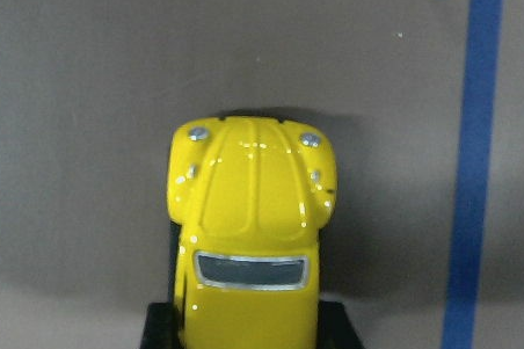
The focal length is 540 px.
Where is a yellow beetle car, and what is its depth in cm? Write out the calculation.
Pixel: (253, 180)
Edge pixels: (176, 264), (318, 264)
Span in the image = 318 - 176 = 142 px
True span: about 3.7 cm
Depth = focal length * true span / span in the image = 540 * 3.7 / 142 = 14.1 cm
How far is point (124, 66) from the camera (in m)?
0.17
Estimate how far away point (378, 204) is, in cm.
17.6
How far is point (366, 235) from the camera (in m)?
0.18
